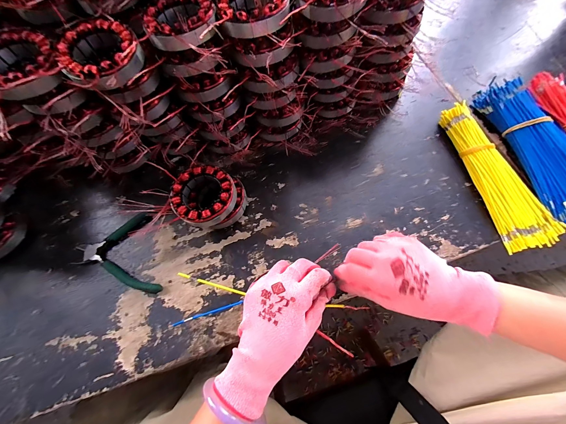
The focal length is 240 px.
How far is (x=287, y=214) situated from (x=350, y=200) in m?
0.102

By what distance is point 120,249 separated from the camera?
363 millimetres

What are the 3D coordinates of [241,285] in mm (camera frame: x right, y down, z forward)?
(-58, 102, 331)

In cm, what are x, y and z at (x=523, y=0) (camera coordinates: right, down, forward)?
(53.0, -46.8, 52.6)

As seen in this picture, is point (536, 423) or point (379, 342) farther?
point (379, 342)

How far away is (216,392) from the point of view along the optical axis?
22.1 centimetres

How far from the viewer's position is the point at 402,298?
0.227 metres

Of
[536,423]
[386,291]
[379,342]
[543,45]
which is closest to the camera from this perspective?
[386,291]

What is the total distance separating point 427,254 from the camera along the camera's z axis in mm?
246

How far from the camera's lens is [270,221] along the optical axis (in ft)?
1.212

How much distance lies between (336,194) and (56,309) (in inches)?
17.14

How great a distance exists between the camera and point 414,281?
22.6 cm

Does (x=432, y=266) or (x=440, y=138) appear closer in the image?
(x=432, y=266)

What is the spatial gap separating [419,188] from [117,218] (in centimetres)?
48.6

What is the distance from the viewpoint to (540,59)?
0.458 meters

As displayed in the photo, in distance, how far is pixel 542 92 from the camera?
1.315ft

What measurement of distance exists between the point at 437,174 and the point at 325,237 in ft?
0.684

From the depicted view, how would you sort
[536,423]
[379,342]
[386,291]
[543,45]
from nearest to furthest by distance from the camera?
[386,291] < [536,423] < [543,45] < [379,342]

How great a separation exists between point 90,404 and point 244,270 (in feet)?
1.077

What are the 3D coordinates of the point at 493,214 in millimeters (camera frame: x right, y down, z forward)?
(300, 3, 340)

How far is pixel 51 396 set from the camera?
28.7cm

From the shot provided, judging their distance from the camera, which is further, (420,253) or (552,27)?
(552,27)

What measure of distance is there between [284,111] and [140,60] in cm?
19.6
